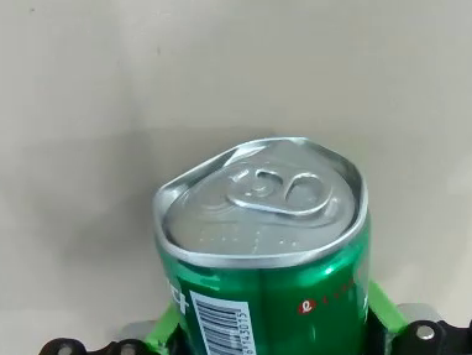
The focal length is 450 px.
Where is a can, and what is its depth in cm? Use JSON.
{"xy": [262, 229], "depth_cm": 9.3}
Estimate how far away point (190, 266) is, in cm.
9.0
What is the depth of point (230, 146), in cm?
12.8
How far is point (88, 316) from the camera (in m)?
0.156
